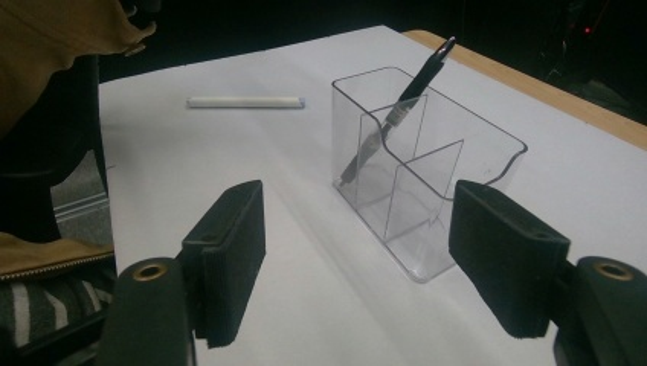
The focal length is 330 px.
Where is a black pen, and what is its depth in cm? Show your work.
Position in the image: (434, 64)
Edge pixels: (341, 184), (454, 40)
Span in the image = sqrt((454 - 341)^2 + (184 - 40)^2) = 183 px
Physical span: about 13.6 cm
Distance = focal length * physical span / span in the image = 330 * 13.6 / 183 = 24.5 cm
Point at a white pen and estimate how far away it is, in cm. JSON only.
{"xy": [196, 102], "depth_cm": 41.0}
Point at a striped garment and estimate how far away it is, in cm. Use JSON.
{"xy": [43, 304], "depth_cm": 23.2}
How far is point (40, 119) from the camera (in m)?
0.351
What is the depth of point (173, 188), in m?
0.309
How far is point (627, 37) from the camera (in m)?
1.646
